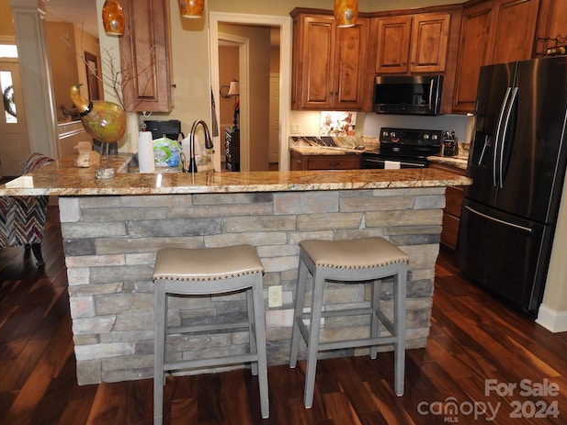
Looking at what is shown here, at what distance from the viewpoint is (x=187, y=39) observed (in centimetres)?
370

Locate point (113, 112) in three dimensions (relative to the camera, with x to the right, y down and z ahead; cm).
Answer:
(-81, -48, 195)

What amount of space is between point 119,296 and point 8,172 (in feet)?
21.5

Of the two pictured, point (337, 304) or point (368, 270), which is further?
point (337, 304)

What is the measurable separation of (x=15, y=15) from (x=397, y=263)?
5467mm

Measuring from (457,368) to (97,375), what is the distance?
1.89m

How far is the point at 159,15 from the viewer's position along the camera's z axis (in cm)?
270

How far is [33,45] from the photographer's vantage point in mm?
5008

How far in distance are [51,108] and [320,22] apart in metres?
3.54

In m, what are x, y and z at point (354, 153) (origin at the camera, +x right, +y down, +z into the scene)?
(0.79, -0.65, 4.55)

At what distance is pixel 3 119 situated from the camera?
22.8 ft

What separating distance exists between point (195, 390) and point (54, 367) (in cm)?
81

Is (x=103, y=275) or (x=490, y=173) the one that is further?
(x=490, y=173)

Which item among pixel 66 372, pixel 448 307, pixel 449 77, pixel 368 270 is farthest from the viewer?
pixel 449 77

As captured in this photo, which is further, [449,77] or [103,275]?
[449,77]

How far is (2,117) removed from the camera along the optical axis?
6.94 metres

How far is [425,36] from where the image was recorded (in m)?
4.18

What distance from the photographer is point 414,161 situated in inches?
167

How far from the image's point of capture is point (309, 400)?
1.90m

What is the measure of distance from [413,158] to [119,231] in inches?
128

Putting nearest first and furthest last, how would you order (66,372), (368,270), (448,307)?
(368,270) < (66,372) < (448,307)

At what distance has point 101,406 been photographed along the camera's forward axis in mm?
1911

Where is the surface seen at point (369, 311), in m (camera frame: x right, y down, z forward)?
(0.46, 0.53, 2.19)
